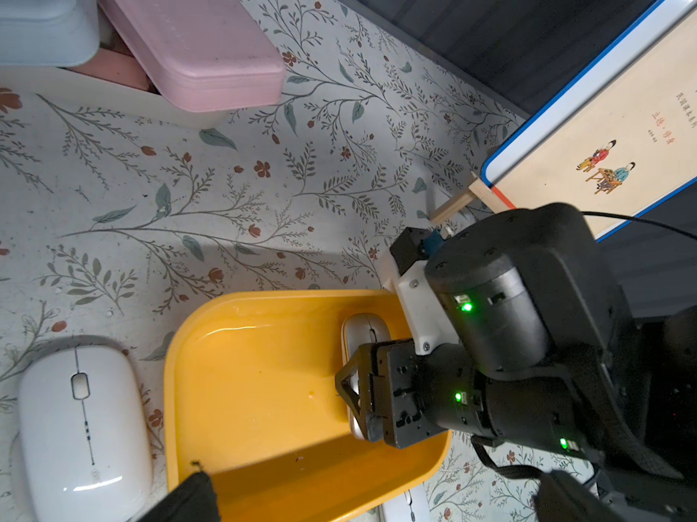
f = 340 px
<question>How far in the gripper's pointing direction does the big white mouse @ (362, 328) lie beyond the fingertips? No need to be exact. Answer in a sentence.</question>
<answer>The approach-axis offset between the TCP and the big white mouse @ (362, 328) is 218mm.</answer>
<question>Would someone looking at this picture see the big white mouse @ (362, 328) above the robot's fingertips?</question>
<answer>Yes.</answer>
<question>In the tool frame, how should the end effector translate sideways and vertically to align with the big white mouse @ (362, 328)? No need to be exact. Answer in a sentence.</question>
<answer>The in-plane displacement from the gripper axis to the big white mouse @ (362, 328) amounts to 10mm to the left and 85mm down.</answer>
